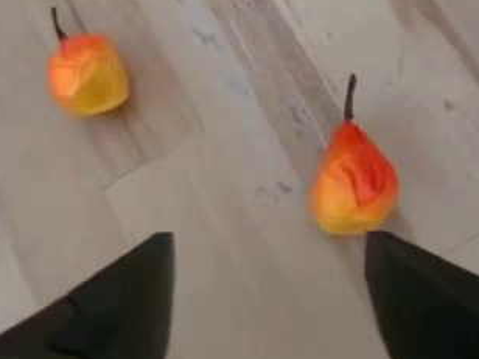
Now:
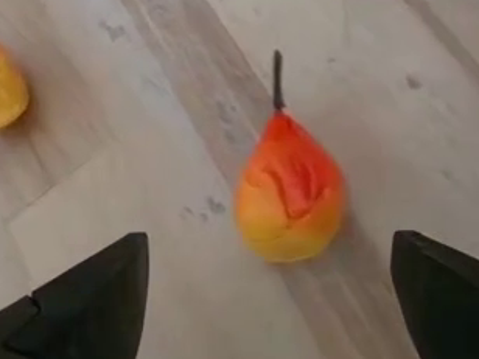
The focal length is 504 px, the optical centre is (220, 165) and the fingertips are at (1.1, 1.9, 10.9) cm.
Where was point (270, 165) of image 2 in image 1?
[345, 163]
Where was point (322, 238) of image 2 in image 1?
[378, 220]
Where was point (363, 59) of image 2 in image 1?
[412, 84]
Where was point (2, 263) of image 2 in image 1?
[97, 224]
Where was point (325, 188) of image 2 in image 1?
[386, 184]
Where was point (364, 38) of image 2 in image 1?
[415, 67]
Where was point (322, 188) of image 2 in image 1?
[384, 184]
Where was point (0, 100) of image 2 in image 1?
[111, 88]
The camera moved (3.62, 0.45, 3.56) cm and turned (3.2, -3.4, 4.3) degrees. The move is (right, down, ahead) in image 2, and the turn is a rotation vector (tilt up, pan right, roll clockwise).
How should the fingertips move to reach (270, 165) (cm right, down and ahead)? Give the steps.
Match in image 1: (345, 163)
Lens distortion: small
Without the rotation = (345, 163) rotated by (-3.2, 3.4, -4.3) degrees = (378, 181)
Shift in x = 378 - 270 = 108 px
Pixels from centre = 378 - 220 = 158 px
Depth = (focal length * move right - pixels from centre * move ahead) / shift = (504 * 3.62 - 158 * 3.56) / 108 = (1824.48 - 562.48) / 108 = 1262 / 108 = 11.7 cm
Right of the camera = (x - centre x) * depth / focal length = (270 - 220) * 11.7 / 504 = 1.2 cm
Down from the camera = (y - centre y) * depth / focal length = (165 - 165) * 11.7 / 504 = 0.0 cm
Offset = (right, down, depth) - fingertips = (1.2, 0.0, 11.7) - (1.1, 1.9, 10.9) = (0.1, -1.9, 0.8) cm
If I closed now, would that point be between the fingertips? maybe
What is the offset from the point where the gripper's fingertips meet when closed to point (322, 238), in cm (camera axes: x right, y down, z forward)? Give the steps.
Match in image 1: (378, 220)
Lens distortion: small
Without the rotation = (378, 220) rotated by (-3.2, 3.4, -4.3) degrees = (418, 237)
Shift in x = 418 - 322 = 96 px
Pixels from centre = 418 - 220 = 198 px
Depth = (focal length * move right - pixels from centre * move ahead) / shift = (504 * 3.62 - 198 * 3.56) / 96 = (1824.48 - 704.88) / 96 = 1119.6 / 96 = 11.7 cm
Right of the camera = (x - centre x) * depth / focal length = (322 - 220) * 11.7 / 504 = 2.4 cm
Down from the camera = (y - centre y) * depth / focal length = (238 - 165) * 11.7 / 504 = 1.7 cm
Offset = (right, down, depth) - fingertips = (2.4, 1.7, 11.7) - (1.1, 1.9, 10.9) = (1.3, -0.2, 0.8) cm
If I closed now, would that point be between the fingertips? maybe
